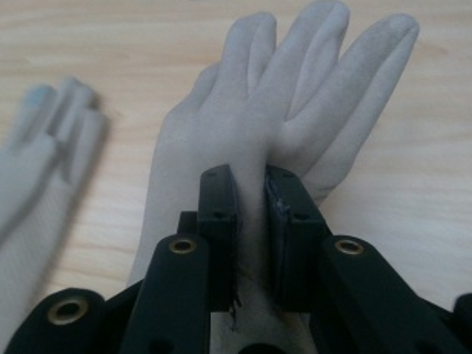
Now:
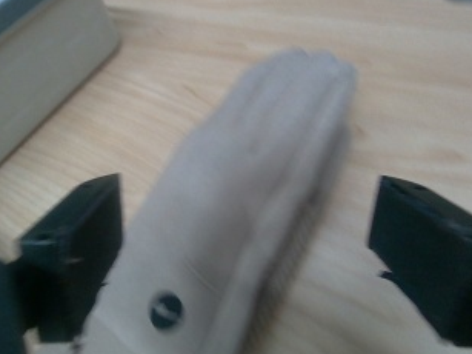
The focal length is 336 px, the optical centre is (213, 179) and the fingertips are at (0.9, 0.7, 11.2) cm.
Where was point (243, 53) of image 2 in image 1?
[26, 67]
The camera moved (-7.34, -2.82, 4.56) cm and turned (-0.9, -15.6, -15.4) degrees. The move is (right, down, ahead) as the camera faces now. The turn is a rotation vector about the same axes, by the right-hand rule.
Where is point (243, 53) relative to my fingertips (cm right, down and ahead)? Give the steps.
Same point in image 1: (26, 67)
Lens distortion: small
With the camera's turn undone = (26, 67) rotated by (0.9, 15.6, 15.4) degrees = (163, 41)
Shift in x = 163 - 243 = -80 px
Pixels from centre = 163 - 213 = -50 px
Depth = (focal length * move right - pixels from centre * move ahead) / shift = (336 * (-7.34) - (-50) * 4.56) / (-80) = (-2466.24 - (-228)) / (-80) = -2238.24 / (-80) = 28.0 cm
Right of the camera = (x - centre x) * depth / focal length = (243 - 213) * 28.0 / 336 = 2.5 cm
Down from the camera = (y - centre y) * depth / focal length = (53 - 179) * 28.0 / 336 = -10.5 cm
Offset = (right, down, depth) - fingertips = (2.5, -10.5, 28.0) - (0.9, 0.7, 11.2) = (1.6, -11.2, 16.8) cm
If I closed now, would that point be between the fingertips? no
